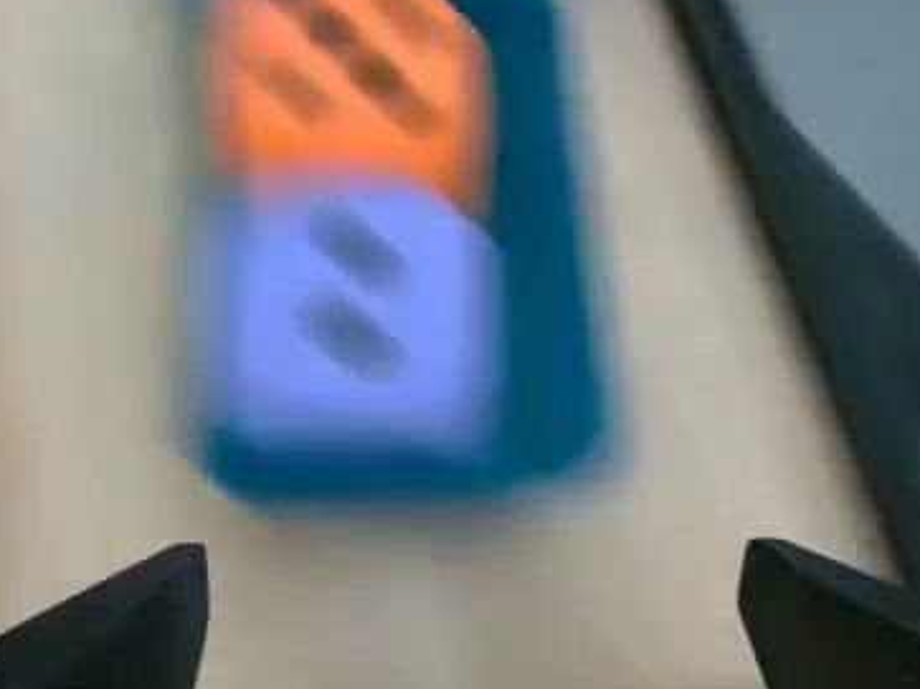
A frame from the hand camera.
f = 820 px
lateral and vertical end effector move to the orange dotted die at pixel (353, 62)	Left by 1 inch, up by 3 inches
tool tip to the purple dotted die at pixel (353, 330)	5 inches
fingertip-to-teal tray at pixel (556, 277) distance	7 inches
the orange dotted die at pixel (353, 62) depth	10 inches
